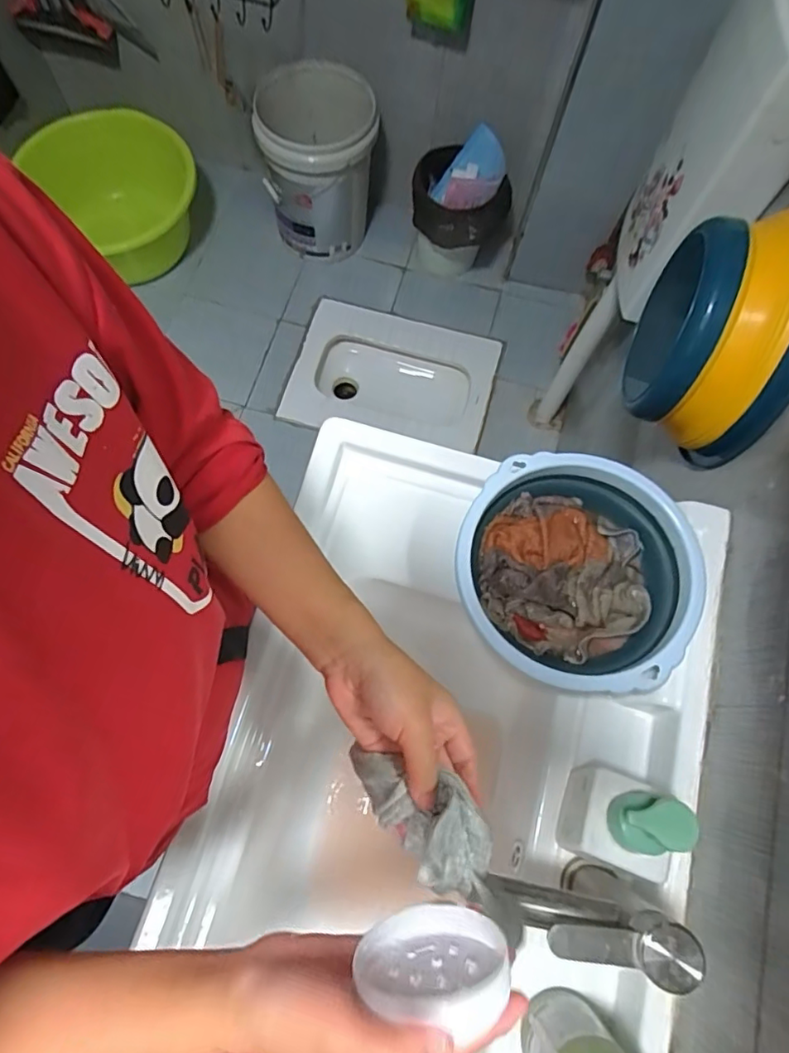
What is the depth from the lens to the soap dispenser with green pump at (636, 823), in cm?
46.1
